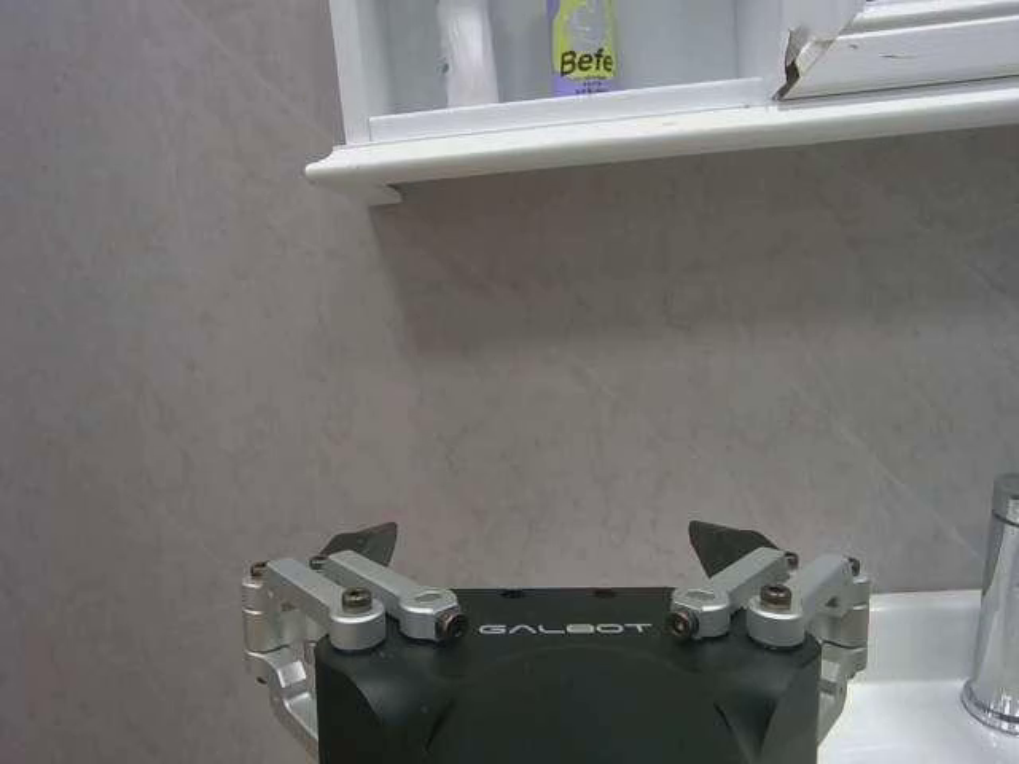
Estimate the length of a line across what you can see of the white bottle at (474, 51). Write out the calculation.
Physical size ~ 3.4 cm
Opposite edges: (443, 55), (492, 49)
Size in the image = sqrt((492 - 443)**2 + (55 - 49)**2) = 49 px
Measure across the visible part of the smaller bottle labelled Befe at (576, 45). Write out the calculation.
Physical size ~ 4.3 cm
Opposite edges: (551, 48), (614, 43)
Size in the image = sqrt((614 - 551)**2 + (48 - 43)**2) = 63 px
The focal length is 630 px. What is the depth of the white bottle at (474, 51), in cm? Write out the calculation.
Distance = focal length * physical size / size in the image = 630 * 3.4 / 49 = 43.7 cm
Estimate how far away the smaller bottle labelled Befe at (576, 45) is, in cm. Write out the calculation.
Distance = focal length * physical size / size in the image = 630 * 4.3 / 63 = 43.0 cm
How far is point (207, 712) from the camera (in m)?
0.617
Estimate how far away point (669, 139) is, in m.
0.381
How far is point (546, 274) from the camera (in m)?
0.520
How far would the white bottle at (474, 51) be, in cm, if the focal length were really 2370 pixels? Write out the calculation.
Distance = focal length * physical size / size in the image = 2370 * 3.4 / 49 = 164.4 cm
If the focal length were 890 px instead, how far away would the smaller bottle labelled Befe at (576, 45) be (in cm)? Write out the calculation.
Distance = focal length * physical size / size in the image = 890 * 4.3 / 63 = 60.7 cm
